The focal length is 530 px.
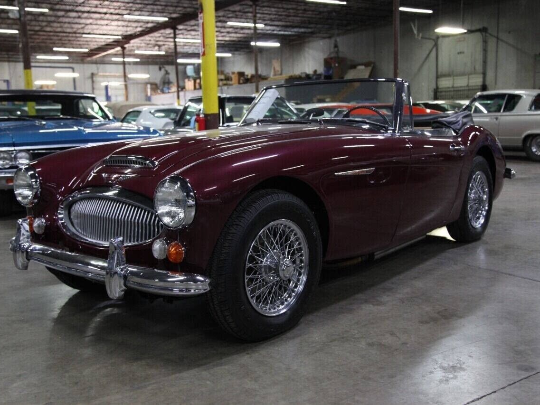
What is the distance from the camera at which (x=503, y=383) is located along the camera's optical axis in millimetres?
2110

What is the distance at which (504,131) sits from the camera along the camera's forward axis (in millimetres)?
11065

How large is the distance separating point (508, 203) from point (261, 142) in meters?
4.52

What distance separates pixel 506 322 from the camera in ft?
8.97

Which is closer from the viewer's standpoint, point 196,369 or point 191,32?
point 196,369

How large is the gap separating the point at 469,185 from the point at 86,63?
120 feet

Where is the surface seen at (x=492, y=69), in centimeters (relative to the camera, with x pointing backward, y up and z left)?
(-1888, 470, -788)

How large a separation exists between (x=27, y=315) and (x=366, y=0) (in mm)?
18752

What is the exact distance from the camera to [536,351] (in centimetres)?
240

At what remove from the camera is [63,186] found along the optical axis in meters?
2.80

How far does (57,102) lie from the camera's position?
6.60 meters

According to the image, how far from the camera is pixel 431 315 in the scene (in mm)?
2846

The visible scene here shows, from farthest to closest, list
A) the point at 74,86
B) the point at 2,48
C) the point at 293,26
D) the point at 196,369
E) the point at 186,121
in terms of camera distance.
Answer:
the point at 74,86, the point at 2,48, the point at 293,26, the point at 186,121, the point at 196,369

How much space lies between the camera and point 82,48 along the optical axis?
1199 inches

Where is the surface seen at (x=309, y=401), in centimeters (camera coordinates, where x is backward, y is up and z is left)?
(-201, -75, -15)

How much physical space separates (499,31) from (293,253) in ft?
61.5

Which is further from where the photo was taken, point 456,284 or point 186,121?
point 186,121

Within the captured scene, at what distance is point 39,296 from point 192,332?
4.06 ft

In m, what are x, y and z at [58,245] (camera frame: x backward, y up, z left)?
(-2.73, -0.22, 1.08)

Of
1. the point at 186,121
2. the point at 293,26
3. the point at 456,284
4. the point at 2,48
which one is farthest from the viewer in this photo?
the point at 2,48

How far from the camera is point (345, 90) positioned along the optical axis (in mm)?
3821

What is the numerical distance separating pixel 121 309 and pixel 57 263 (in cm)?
62

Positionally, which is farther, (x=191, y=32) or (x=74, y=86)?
(x=74, y=86)
